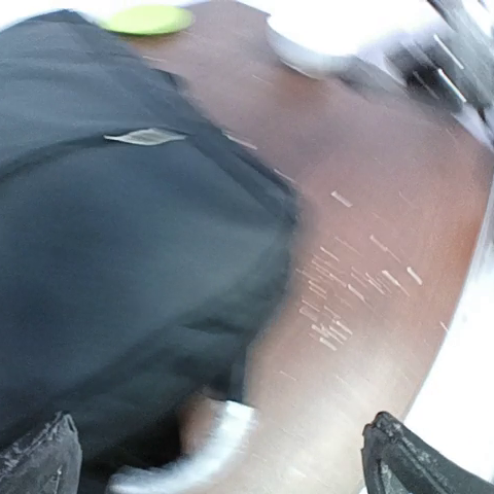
Input: Gripper needs to face the bag at 86,247. What's the shift across and up/down? Use cm. Roughly is fine.
Output: left 7cm / up 2cm
Input: Robot, how far forward along the gripper's pointing direction is the bag at 86,247 from your fingertips? Use cm. Roughly is fine.
Output: around 9cm
